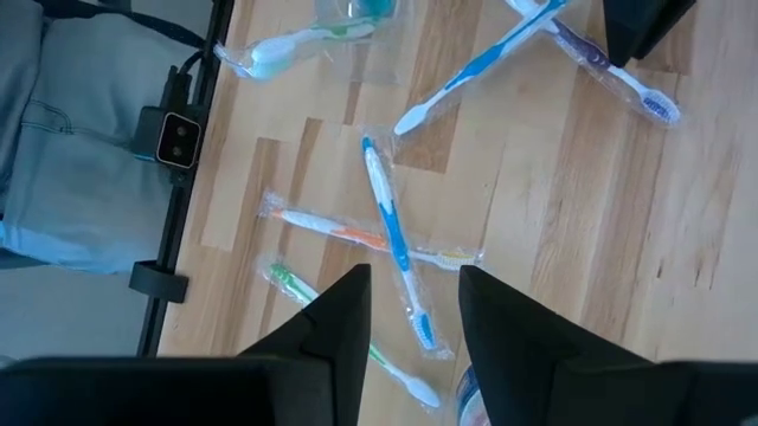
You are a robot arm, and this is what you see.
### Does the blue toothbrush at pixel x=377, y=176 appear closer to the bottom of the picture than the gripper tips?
no

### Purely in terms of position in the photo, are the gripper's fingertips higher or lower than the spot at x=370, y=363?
higher

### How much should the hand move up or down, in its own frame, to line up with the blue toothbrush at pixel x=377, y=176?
down 0.030 metres

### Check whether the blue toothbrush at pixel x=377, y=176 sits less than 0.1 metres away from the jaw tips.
no

